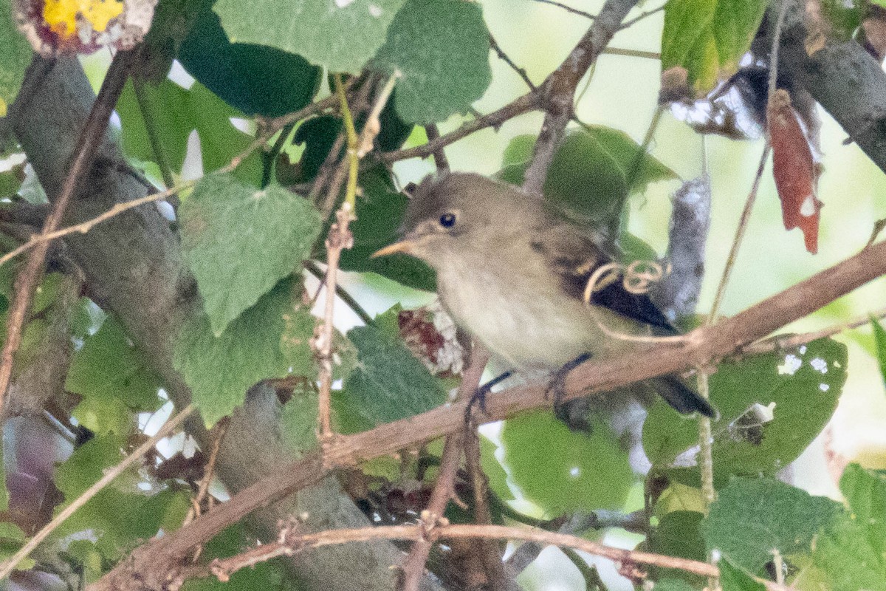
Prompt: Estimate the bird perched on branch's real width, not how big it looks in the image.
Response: 5.1 cm

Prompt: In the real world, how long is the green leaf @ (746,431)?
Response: 6.7 cm

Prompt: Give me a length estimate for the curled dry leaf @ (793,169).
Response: 4.7 cm

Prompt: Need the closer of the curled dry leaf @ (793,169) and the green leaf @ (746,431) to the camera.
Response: The curled dry leaf

